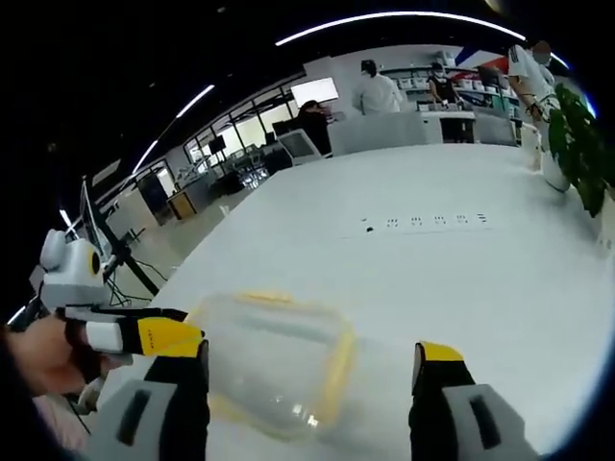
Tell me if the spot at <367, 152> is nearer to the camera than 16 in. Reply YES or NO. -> NO
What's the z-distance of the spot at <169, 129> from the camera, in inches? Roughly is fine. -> About 146 in.
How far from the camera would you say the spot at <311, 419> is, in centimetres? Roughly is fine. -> The spot at <311, 419> sits about 13 cm away.
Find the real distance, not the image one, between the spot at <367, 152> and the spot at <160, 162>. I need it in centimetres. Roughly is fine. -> They're about 608 cm apart.
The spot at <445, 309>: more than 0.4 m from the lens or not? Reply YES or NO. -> NO
